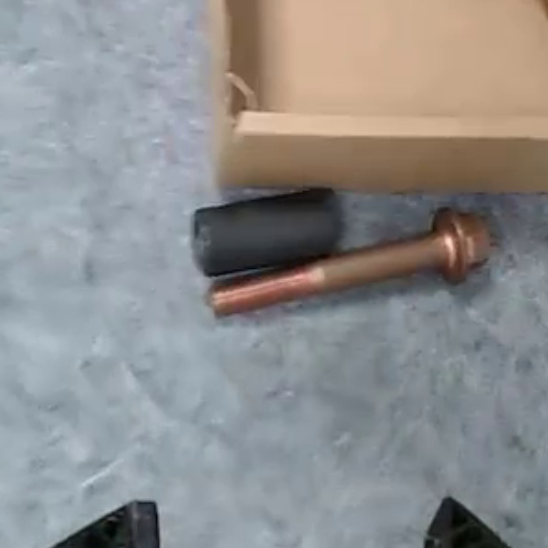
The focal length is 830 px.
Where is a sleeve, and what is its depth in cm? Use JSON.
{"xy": [268, 233], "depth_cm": 21.9}
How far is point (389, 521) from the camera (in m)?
0.22
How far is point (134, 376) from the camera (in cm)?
22.6
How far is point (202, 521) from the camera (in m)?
0.22
